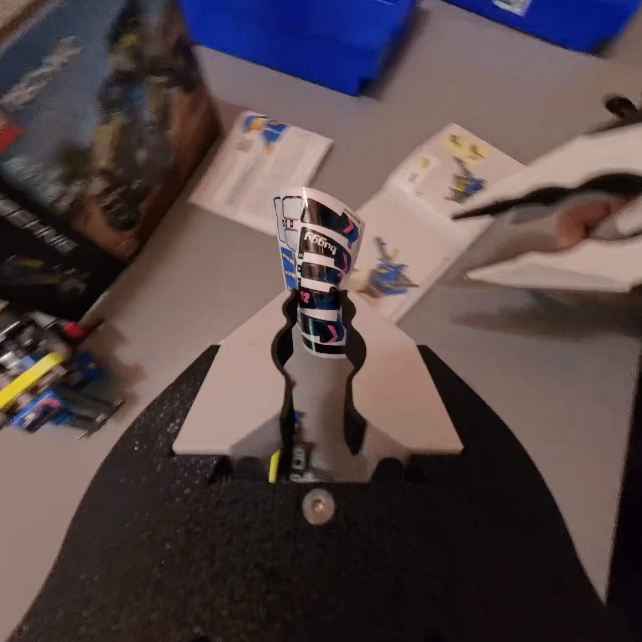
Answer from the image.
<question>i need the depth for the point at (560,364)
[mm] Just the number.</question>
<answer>233</answer>
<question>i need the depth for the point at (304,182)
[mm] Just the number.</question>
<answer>283</answer>
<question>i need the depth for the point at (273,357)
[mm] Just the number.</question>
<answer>90</answer>
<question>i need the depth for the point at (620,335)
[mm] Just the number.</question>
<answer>241</answer>
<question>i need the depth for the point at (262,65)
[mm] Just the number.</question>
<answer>343</answer>
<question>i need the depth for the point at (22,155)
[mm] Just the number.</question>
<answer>160</answer>
